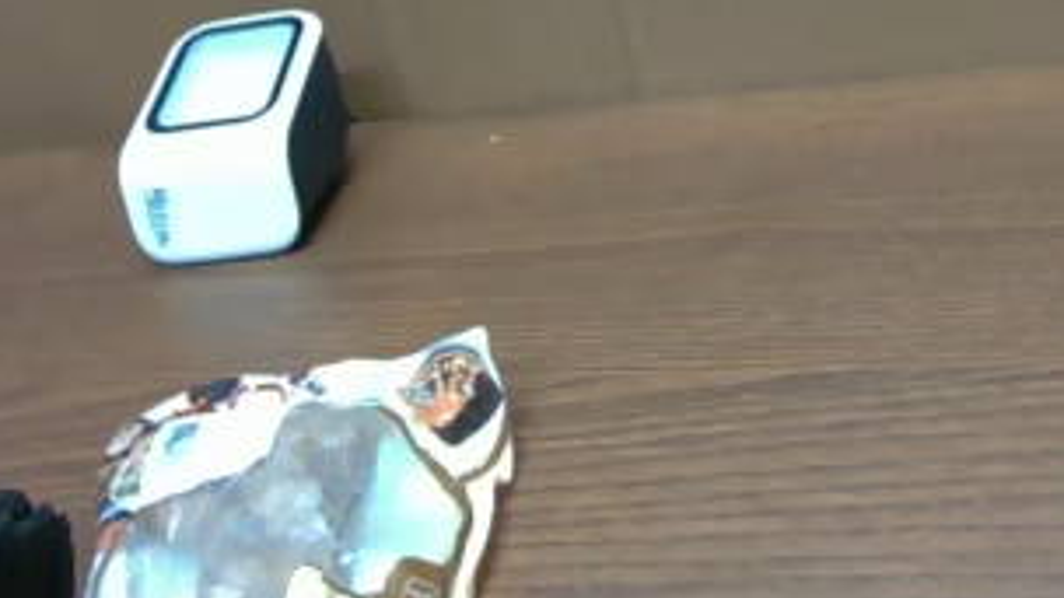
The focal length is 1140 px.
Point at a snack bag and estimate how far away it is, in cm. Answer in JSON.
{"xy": [295, 512], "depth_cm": 34.5}
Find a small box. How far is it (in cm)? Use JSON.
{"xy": [232, 148], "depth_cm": 54.6}
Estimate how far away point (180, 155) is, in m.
0.549
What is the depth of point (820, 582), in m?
0.321
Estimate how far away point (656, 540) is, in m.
0.346
